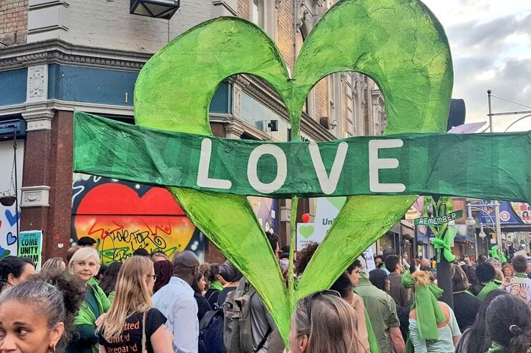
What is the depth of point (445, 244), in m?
6.758
